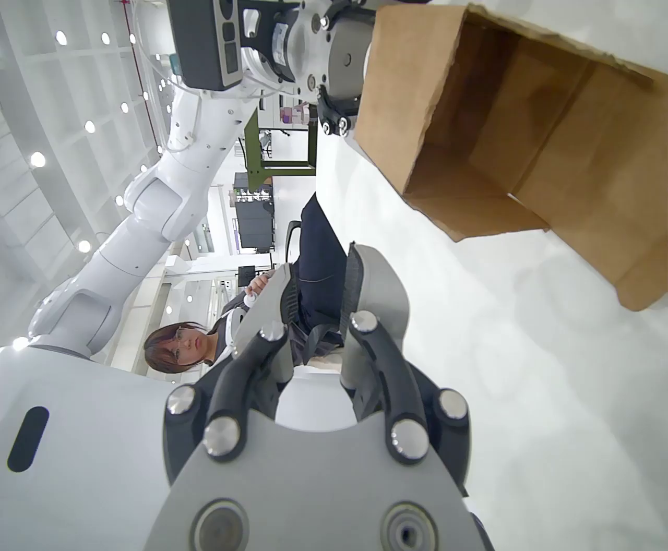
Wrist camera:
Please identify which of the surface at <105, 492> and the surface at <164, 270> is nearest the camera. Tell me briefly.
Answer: The nearer one is the surface at <105, 492>.
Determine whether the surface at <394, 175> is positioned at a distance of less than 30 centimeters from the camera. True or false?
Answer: True
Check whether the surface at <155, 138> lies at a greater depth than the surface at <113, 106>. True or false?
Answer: True
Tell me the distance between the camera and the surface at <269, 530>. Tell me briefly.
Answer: I'd estimate 4.2 centimeters.
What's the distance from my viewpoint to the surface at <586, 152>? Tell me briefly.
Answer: Somewhere near 11.0 centimeters.
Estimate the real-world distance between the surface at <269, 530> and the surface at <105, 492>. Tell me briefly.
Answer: Roughly 37.0 centimeters in a straight line.
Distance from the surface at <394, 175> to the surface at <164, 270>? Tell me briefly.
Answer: About 678.7 centimeters.
